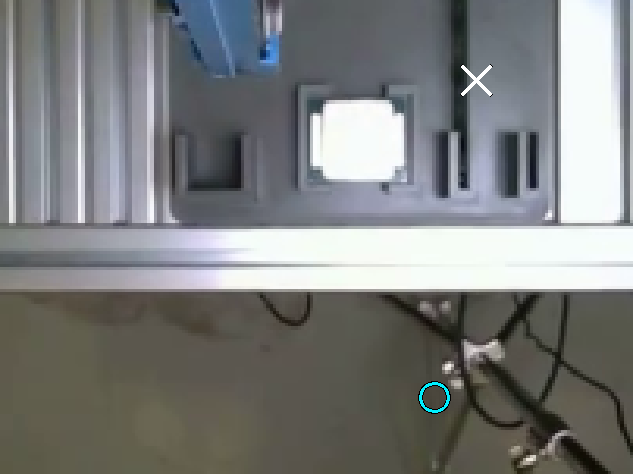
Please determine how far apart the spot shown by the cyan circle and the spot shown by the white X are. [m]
0.94
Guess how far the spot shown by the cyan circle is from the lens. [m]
1.30
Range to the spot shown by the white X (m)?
0.42
